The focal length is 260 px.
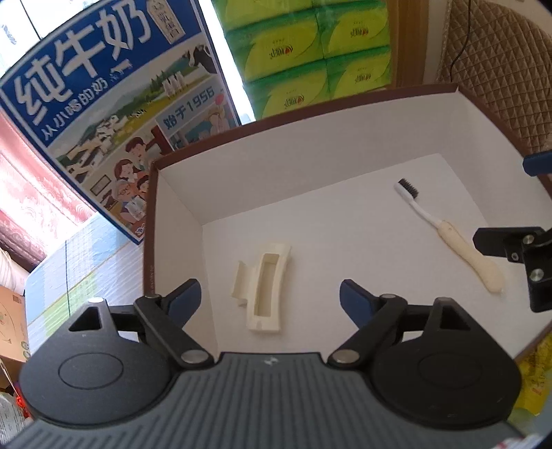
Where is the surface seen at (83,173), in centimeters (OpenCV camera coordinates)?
(-19.7, -4.9, 21.4)

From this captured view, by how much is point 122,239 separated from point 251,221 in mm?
201

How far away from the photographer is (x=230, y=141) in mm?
224

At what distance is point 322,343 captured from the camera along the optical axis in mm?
217

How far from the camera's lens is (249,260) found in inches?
10.87

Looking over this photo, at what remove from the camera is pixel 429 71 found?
65.5 centimetres

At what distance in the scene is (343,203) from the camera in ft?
0.95

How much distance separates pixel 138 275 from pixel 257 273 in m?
0.17

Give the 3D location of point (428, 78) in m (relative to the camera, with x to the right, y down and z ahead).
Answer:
(0.557, -0.500, 0.682)

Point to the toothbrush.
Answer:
(445, 231)

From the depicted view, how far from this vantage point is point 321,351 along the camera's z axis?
0.21m

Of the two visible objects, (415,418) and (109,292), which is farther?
(109,292)

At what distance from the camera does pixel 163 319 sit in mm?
79

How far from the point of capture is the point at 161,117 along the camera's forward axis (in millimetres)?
255

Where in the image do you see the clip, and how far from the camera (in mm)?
(263, 287), 234 mm

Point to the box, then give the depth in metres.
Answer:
(179, 221), 0.244 metres

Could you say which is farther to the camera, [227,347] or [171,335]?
[227,347]

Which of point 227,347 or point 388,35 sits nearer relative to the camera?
point 227,347

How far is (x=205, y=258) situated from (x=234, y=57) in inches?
10.25

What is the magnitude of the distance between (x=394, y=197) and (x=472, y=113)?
143mm
